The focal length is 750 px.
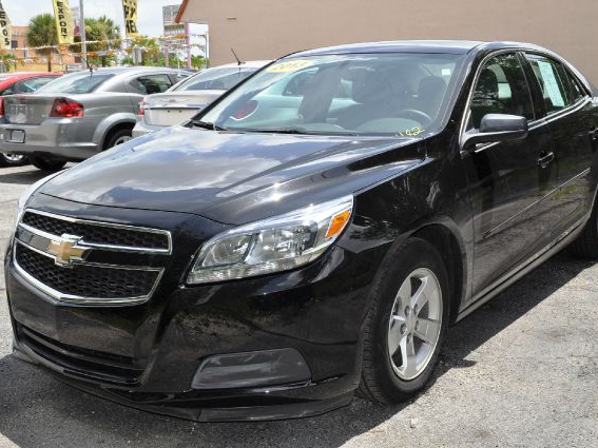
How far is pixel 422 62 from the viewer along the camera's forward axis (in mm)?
4181

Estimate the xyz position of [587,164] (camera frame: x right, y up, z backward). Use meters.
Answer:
(1.94, 0.40, -5.03)

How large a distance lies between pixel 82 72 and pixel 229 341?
9.12 metres

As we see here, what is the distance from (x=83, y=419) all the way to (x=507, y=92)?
291 cm

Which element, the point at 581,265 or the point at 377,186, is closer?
the point at 377,186

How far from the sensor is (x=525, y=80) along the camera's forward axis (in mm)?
4593

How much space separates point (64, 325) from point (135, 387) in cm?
41

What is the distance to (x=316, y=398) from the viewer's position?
2.87 metres

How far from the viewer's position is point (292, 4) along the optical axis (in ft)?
68.8

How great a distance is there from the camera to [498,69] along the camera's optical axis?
4349 mm

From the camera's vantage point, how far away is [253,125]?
419cm

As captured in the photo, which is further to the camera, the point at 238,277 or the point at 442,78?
the point at 442,78

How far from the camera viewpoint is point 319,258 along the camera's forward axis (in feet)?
9.19

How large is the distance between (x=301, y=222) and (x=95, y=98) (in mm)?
7917

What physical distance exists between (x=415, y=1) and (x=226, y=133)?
15983 mm

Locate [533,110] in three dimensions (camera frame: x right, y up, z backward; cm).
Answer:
(142, 69, -453)

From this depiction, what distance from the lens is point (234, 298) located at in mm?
2731

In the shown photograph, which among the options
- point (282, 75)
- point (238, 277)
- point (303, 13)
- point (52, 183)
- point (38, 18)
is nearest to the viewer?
point (238, 277)

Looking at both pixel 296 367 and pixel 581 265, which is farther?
pixel 581 265

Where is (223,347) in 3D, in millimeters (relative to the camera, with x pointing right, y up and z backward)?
(-279, -453, -2757)

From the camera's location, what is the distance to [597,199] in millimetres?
5371

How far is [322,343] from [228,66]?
299 inches

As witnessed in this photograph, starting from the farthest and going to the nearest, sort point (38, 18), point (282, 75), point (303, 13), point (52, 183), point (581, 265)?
1. point (38, 18)
2. point (303, 13)
3. point (581, 265)
4. point (282, 75)
5. point (52, 183)
